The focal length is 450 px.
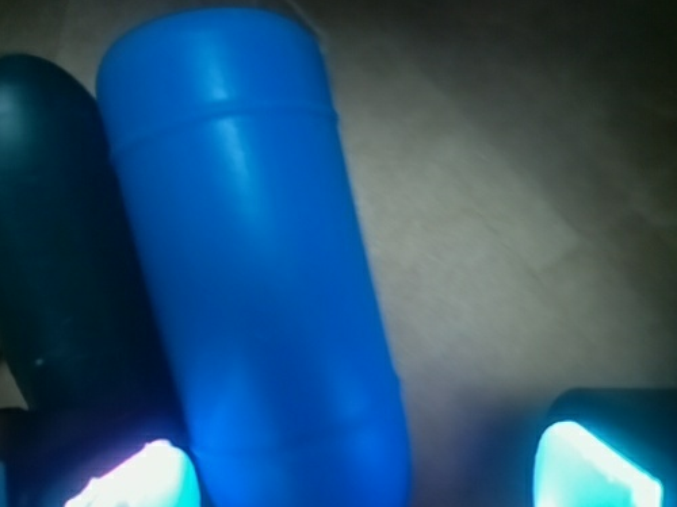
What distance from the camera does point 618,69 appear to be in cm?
8.6

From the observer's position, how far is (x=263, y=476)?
0.194 ft

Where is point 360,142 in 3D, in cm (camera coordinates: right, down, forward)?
(0.4, -2.2, 8.9)

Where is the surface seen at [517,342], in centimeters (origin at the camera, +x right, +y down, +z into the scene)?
(3.5, 1.7, 8.6)

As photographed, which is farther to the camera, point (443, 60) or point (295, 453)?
point (443, 60)

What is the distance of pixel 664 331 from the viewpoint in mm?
84

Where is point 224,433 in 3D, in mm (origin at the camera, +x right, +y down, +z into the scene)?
(-16, 25, 60)

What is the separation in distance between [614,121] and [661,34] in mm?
21

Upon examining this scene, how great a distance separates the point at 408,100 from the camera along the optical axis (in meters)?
0.09

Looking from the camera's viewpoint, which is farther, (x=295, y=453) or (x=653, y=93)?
(x=653, y=93)

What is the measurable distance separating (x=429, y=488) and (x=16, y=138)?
93 mm

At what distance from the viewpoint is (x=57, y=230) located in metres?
0.07

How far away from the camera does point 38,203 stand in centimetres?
6.5

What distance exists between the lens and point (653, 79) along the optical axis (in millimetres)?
85

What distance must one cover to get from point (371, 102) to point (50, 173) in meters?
0.06

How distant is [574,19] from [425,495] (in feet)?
0.32

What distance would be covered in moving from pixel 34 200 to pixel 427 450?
0.263ft

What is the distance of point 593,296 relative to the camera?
0.283 ft

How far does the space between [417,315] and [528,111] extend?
0.150 feet

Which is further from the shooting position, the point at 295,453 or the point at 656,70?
the point at 656,70

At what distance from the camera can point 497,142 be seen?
0.09 m
